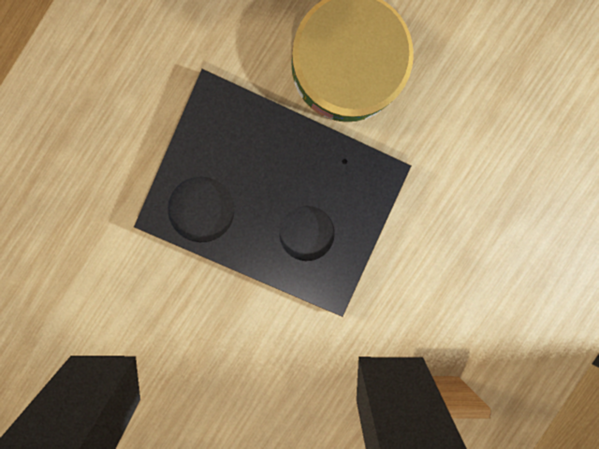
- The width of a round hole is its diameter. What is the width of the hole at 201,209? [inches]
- 1.9 inches
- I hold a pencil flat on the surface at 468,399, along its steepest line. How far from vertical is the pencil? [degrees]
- 0 degrees
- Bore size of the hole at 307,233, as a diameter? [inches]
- 1.6 inches
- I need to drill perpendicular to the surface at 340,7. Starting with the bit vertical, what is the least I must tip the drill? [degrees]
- 0 degrees
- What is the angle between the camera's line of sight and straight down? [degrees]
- 5 degrees
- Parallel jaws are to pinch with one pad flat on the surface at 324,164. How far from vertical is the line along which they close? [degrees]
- 0 degrees
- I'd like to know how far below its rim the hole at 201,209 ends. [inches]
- 0.3 inches
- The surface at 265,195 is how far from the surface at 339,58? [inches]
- 4.3 inches
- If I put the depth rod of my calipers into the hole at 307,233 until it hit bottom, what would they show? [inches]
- 0.4 inches
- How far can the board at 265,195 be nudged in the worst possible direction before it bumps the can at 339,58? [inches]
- 0.3 inches
